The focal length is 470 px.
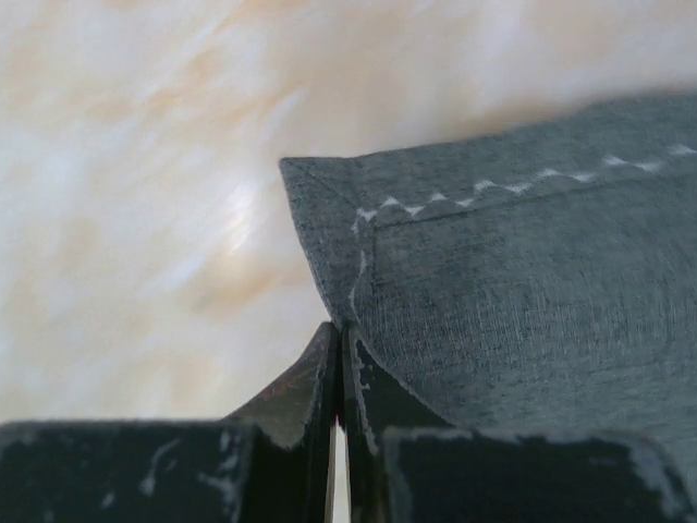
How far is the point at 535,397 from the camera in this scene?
17.6 cm

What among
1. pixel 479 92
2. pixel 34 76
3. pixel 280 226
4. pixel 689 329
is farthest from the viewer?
pixel 34 76

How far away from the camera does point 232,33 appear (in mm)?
213

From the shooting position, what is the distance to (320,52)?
0.202m

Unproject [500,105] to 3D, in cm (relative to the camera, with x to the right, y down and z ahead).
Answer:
(6.0, -6.1, 18.4)

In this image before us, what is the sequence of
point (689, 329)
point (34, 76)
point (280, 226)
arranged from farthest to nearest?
point (34, 76) > point (280, 226) > point (689, 329)

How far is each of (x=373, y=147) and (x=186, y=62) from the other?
0.100m

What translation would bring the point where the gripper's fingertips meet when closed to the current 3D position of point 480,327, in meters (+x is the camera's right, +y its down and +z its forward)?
(0.051, 0.003, 0.024)

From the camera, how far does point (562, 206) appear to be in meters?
0.165

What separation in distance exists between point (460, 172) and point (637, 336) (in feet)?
0.283

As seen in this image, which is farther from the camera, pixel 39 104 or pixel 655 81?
pixel 39 104

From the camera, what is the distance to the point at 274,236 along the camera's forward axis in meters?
0.223

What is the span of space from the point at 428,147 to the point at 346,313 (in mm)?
77

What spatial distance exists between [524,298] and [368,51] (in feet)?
0.387

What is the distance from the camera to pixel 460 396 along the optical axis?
177 mm

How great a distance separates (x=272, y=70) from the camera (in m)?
0.210

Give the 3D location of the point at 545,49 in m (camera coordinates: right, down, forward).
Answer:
(0.074, -0.080, 0.176)

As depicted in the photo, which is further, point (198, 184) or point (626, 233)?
point (198, 184)

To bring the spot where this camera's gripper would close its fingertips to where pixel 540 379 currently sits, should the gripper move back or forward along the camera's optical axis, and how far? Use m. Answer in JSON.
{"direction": "forward", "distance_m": 0.026}

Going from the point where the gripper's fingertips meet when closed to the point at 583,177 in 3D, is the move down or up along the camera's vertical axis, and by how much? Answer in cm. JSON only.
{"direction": "up", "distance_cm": 5.1}

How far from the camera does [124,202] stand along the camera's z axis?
0.246m

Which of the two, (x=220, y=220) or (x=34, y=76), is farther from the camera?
(x=34, y=76)

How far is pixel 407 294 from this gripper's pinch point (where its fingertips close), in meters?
0.029

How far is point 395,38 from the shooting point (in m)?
0.192

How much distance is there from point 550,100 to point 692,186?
0.190 ft

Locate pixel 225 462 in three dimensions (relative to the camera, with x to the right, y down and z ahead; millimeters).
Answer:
(-8, 13, 31)
